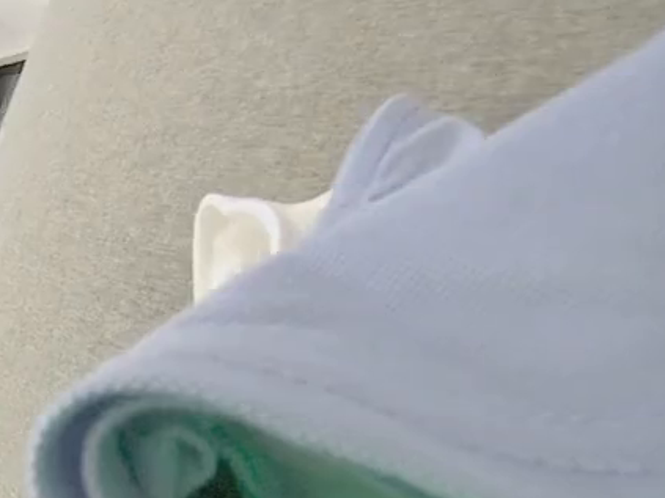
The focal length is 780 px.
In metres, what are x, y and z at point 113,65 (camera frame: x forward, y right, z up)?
(0.394, -0.110, 0.094)

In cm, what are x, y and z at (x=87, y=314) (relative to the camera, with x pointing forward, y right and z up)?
(32.1, -10.4, -2.8)

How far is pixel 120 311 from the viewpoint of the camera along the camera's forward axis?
304 mm

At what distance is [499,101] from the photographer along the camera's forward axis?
8.85 inches

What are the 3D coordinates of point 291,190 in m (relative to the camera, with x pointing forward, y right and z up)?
(0.264, -0.014, 0.019)

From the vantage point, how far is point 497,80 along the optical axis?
0.229 m

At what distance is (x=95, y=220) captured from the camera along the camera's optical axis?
346mm

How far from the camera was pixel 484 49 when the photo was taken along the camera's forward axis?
0.777 feet

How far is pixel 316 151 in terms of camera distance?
0.263m

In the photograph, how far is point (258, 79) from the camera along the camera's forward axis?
30.1 centimetres

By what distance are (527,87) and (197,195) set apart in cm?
12.8

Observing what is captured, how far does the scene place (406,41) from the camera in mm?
258

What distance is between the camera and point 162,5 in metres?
0.383
